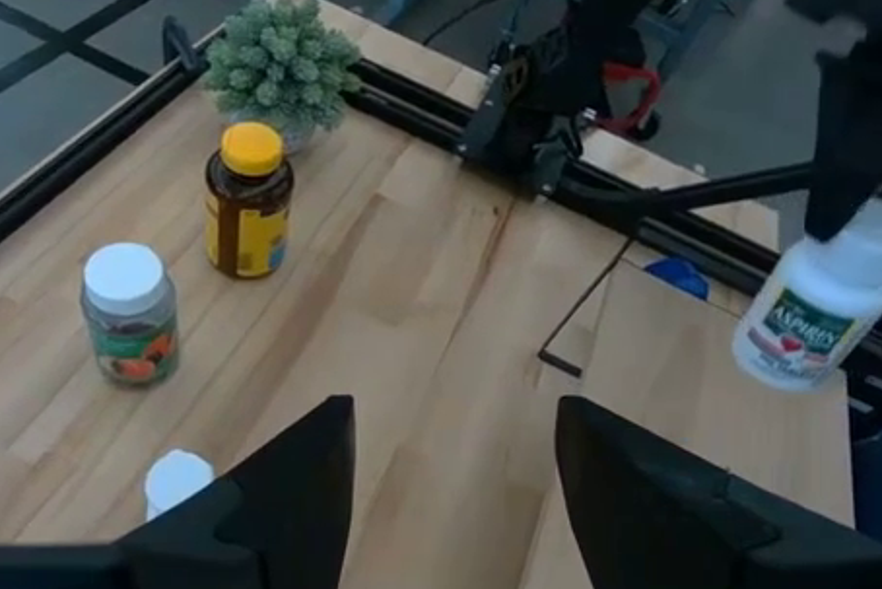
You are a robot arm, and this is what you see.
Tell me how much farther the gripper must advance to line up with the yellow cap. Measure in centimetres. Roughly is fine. 41 centimetres
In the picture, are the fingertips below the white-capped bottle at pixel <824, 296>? yes
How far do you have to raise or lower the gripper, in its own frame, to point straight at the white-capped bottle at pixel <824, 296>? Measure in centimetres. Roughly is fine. 4 centimetres down
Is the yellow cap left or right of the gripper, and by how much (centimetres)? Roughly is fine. 13 centimetres left
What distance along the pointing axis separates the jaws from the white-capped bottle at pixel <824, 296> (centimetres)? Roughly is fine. 19 centimetres
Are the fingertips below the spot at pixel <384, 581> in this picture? no
